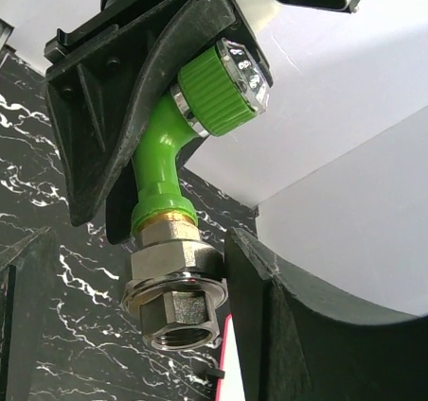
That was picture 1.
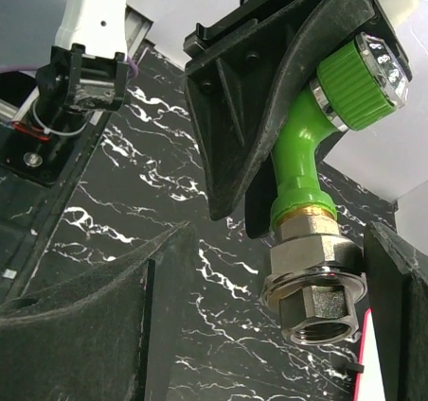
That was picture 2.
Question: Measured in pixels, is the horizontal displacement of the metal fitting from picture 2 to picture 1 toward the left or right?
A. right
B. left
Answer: B. left

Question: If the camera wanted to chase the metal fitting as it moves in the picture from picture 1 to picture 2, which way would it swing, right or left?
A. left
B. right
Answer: B. right

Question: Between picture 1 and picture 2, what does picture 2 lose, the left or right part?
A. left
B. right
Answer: B. right

